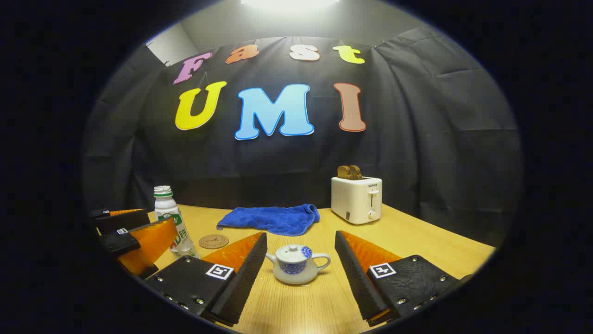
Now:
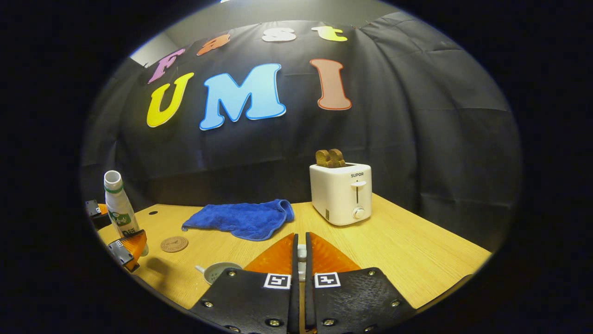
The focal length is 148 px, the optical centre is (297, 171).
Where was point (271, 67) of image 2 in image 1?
[301, 88]
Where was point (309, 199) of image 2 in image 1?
[328, 205]
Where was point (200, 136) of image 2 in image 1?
[234, 144]
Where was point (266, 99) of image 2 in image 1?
[297, 118]
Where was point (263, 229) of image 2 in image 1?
[298, 227]
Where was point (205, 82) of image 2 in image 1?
[239, 94]
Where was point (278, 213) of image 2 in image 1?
[307, 215]
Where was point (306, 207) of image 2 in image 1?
[326, 211]
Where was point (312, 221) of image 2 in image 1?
[334, 221]
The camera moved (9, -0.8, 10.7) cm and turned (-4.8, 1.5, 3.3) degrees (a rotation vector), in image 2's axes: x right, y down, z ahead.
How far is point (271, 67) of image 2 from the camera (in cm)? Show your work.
Match in image 1: (301, 88)
Lens distortion: too large to triangulate
Depth by eye ≈ 52.4 cm
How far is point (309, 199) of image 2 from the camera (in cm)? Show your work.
Match in image 1: (328, 205)
Lens distortion: too large to triangulate
Depth by eye ≈ 62.3 cm
